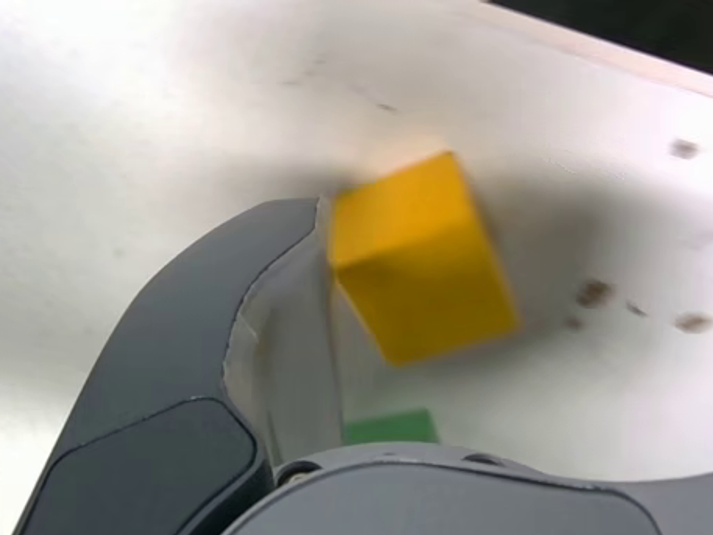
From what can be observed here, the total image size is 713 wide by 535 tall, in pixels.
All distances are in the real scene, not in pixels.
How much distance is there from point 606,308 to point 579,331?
13 millimetres

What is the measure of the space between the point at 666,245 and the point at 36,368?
0.239 m

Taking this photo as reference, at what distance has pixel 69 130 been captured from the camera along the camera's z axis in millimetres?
180

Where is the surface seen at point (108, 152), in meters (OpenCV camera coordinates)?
(-0.077, -0.036, 0.184)

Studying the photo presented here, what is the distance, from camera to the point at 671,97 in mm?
175

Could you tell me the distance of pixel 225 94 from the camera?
0.174 metres

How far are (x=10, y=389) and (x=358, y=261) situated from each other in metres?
0.177

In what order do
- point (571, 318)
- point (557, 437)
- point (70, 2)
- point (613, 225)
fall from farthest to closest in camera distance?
point (557, 437)
point (571, 318)
point (613, 225)
point (70, 2)

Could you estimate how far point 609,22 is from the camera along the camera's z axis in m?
0.163

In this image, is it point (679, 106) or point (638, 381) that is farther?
point (638, 381)

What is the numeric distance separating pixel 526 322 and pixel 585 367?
0.034m

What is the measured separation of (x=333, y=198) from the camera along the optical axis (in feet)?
0.635

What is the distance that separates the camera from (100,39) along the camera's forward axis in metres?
0.165

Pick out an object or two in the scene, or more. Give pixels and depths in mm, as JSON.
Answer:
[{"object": "yellow cube", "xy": [425, 261], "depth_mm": 161}]

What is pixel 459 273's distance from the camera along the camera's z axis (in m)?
0.163

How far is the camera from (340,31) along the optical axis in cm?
16.4

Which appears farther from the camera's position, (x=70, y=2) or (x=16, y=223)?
(x=16, y=223)

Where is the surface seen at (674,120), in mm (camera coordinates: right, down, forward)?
(91, -42, 179)
